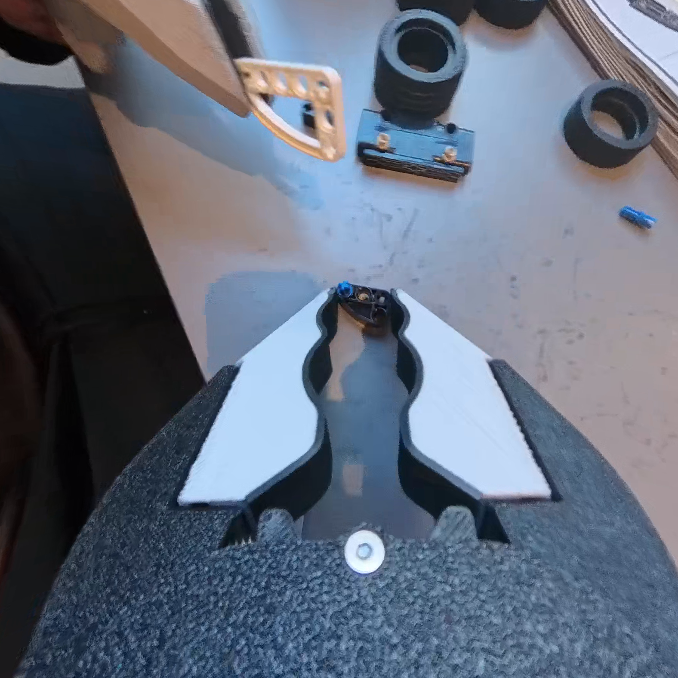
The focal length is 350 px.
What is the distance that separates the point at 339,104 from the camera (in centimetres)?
9.5

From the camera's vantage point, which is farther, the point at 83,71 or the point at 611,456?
the point at 83,71

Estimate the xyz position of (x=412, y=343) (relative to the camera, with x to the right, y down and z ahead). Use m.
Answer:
(0.023, 0.001, 0.102)

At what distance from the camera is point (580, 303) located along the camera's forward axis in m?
0.156

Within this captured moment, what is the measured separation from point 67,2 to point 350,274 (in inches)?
5.00

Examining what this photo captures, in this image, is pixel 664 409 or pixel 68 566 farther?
pixel 664 409

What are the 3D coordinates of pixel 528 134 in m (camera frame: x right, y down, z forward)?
(0.101, -0.109, 0.172)

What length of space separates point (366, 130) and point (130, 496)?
0.168 m

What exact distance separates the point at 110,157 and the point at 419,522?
1.062ft

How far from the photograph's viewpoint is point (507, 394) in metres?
0.083

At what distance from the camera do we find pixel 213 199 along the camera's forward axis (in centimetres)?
16.3

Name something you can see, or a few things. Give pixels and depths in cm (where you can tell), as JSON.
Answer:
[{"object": "curved panel", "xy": [301, 111]}, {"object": "grey bench", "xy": [535, 319], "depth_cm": 15.5}]

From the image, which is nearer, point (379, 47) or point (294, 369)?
point (294, 369)

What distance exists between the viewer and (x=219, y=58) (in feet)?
0.337

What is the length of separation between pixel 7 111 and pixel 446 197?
1.095 feet

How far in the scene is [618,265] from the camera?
0.160m

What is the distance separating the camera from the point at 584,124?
0.158 meters

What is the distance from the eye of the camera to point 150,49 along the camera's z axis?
0.102 m
